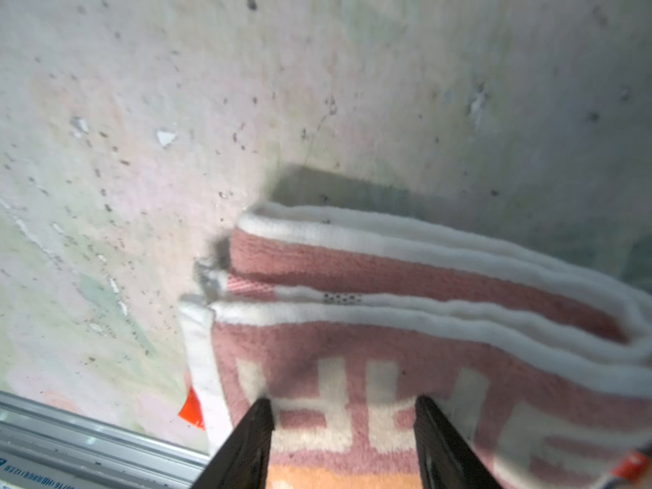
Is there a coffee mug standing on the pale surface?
No, there is no coffee mug in view.
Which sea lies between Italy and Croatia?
The Adriatic Sea lies between Italy and Croatia.
Report the point-to-point distance between the folded towel @ (406, 338) and pixel (207, 447). A rough figure will do.
0.17 meters
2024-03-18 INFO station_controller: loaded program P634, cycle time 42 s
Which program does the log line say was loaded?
The log line says program P634 was loaded.
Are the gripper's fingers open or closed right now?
The gripper is open, with a clear gap between its two dark fingers.
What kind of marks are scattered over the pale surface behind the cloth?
Small dark specks and pale chips
